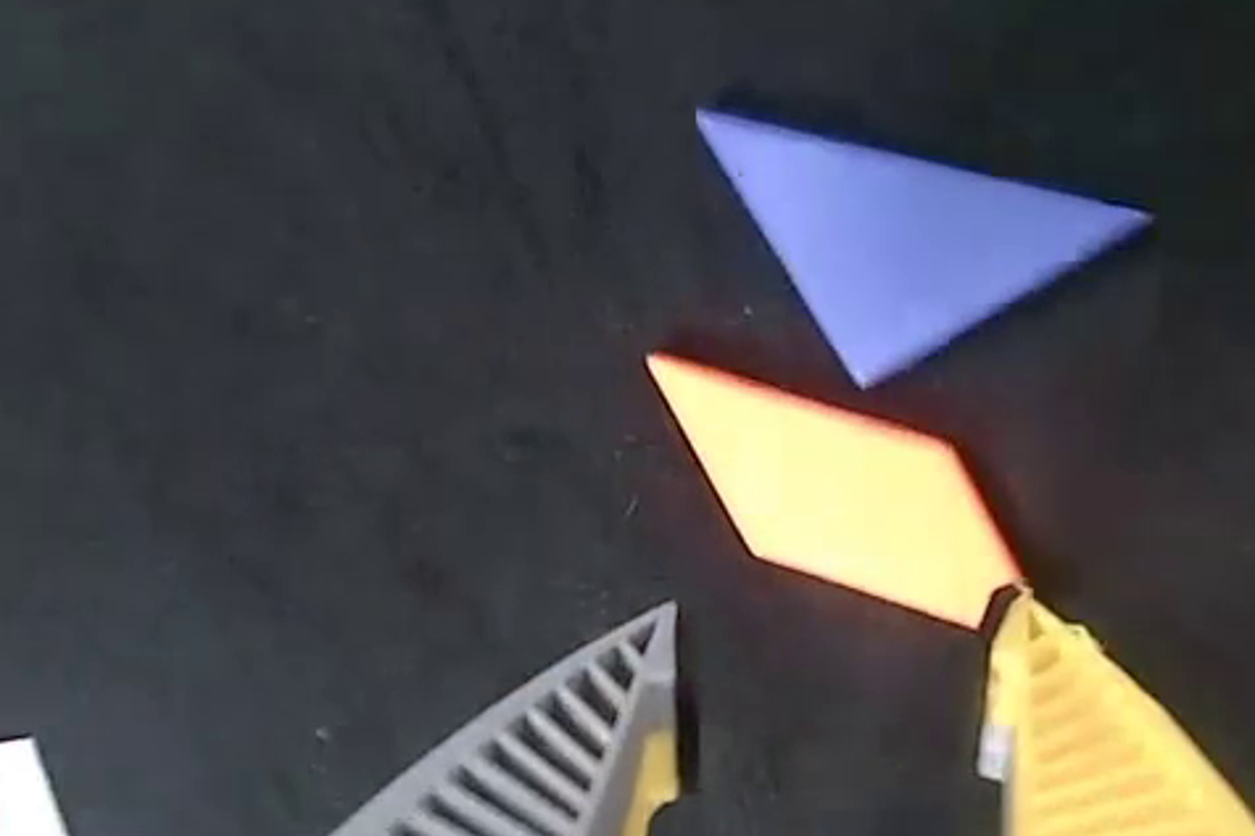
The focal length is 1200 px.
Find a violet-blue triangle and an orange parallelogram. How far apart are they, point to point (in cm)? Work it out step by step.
Violet-blue triangle: pixel (913, 236), depth ≈ 17.6 cm
Orange parallelogram: pixel (847, 497), depth ≈ 18.5 cm
Gap in the image plane ≈ 4.0 cm
Depth gap = 18.5 − 17.6 = 0.9 cm
Straight-line distance = √(gap in the image plane² + depth gap²) = √(4.0² + 0.9²) = 4.1 cm
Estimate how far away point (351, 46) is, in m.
0.19
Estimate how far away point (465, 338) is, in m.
0.20
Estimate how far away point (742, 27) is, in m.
0.18
